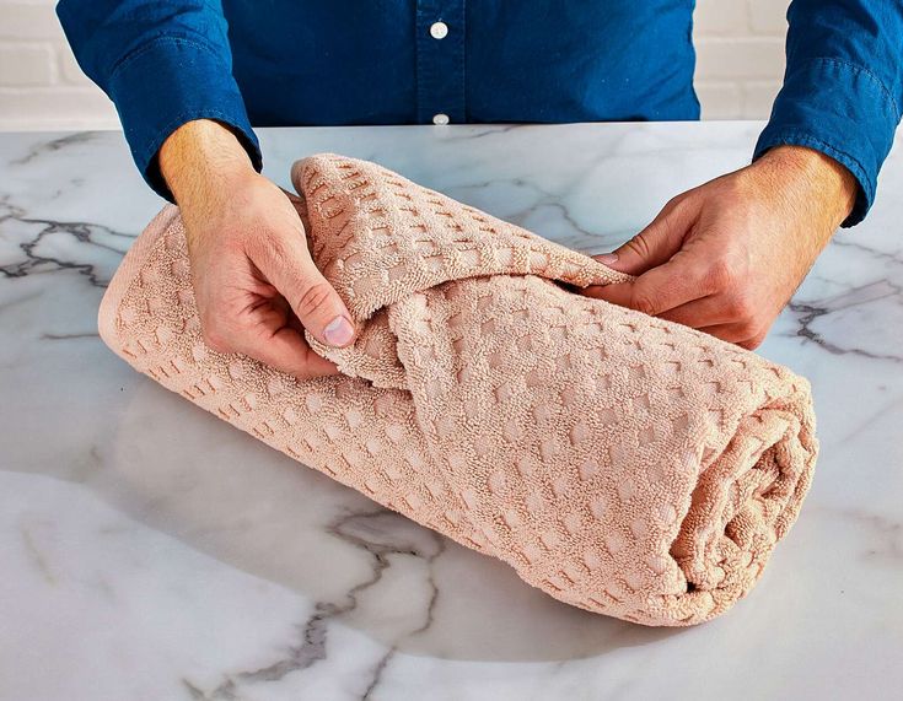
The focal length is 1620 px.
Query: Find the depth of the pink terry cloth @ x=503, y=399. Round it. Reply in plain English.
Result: The pink terry cloth @ x=503, y=399 is at a depth of 85 centimeters.
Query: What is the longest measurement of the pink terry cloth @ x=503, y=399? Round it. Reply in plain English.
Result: The estimated length of the pink terry cloth @ x=503, y=399 is 38 centimeters.
